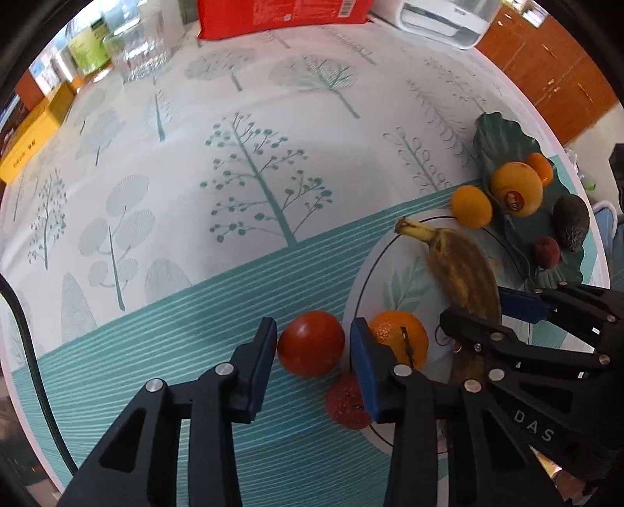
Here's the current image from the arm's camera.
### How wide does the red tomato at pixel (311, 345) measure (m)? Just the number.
0.031

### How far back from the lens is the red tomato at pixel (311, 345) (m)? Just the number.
0.109

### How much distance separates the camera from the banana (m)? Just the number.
0.125

